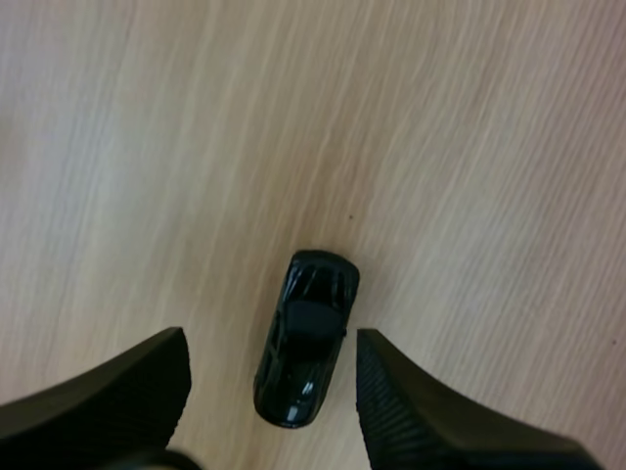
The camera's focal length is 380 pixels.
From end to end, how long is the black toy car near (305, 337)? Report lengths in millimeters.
around 68 mm
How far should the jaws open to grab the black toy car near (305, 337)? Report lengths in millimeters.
around 27 mm
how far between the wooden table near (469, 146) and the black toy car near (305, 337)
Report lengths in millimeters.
around 94 mm
